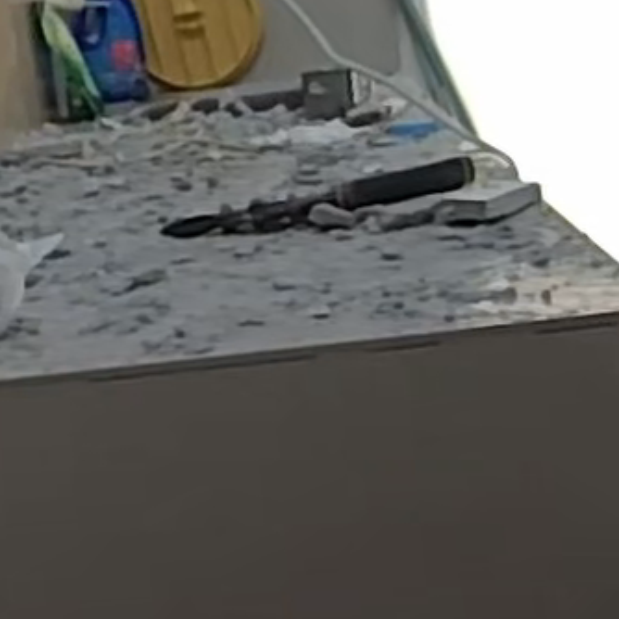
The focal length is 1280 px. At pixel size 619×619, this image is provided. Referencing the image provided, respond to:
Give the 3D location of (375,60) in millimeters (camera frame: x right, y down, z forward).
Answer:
(114, -432, 2216)

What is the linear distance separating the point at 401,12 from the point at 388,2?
0.091ft

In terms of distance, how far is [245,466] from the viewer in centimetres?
81.9

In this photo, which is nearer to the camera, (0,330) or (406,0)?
(0,330)

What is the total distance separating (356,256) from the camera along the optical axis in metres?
0.875

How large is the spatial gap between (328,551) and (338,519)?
0.024m

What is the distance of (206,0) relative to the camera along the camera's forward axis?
221.3 centimetres

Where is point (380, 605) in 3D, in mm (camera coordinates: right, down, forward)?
(44, 183, 790)

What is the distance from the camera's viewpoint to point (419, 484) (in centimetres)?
75.5

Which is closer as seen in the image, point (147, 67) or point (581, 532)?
point (581, 532)

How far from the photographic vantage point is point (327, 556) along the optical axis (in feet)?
2.637

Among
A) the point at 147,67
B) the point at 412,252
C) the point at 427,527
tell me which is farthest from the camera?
the point at 147,67

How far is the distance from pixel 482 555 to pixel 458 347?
0.419ft

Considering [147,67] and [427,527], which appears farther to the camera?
[147,67]

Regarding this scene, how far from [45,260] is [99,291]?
114mm

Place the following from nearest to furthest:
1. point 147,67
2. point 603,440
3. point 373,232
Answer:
point 603,440 < point 373,232 < point 147,67

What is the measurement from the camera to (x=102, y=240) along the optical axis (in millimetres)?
1016

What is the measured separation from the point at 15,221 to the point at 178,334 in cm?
48.3

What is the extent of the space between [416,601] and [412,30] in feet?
5.227

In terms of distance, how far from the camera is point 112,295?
33.02 inches

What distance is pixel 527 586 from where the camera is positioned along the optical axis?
0.731 m

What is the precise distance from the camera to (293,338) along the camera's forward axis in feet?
2.266

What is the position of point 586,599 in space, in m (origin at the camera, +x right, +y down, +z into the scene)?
(0.156, 0.163, 0.714)
